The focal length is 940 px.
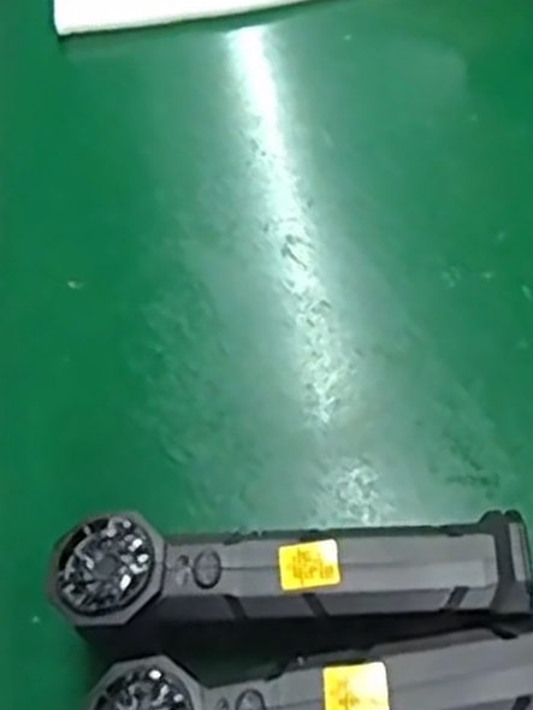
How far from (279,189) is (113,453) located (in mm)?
155

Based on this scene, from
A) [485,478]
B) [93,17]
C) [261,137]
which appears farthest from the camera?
[93,17]

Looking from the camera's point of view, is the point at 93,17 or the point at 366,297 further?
the point at 93,17

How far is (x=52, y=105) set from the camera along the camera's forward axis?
0.530 metres

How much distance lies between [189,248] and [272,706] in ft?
0.767

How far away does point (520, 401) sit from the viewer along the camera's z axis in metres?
0.400

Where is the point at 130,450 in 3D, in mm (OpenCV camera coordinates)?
(-56, 39, 413)

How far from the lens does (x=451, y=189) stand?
18.61 inches

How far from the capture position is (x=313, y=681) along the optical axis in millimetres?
302

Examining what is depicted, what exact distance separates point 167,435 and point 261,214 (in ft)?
0.405

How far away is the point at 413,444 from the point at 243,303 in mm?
107

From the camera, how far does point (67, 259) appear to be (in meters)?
0.472

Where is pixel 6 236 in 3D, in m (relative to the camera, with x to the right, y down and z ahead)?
(-0.131, -0.061, 0.491)

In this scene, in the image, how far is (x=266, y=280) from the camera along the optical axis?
45.2cm

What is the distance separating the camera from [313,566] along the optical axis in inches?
12.57

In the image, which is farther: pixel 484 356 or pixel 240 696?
pixel 484 356

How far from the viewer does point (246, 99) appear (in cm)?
50.7

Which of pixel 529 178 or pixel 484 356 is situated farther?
pixel 529 178

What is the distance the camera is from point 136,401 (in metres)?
0.426

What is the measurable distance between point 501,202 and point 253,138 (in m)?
0.135

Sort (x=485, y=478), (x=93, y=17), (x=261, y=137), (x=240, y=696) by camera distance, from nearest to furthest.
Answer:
(x=240, y=696), (x=485, y=478), (x=261, y=137), (x=93, y=17)

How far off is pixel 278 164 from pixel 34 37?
18.3 cm

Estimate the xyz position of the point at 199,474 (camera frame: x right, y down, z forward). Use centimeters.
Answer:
(-2.7, 4.9, 40.6)
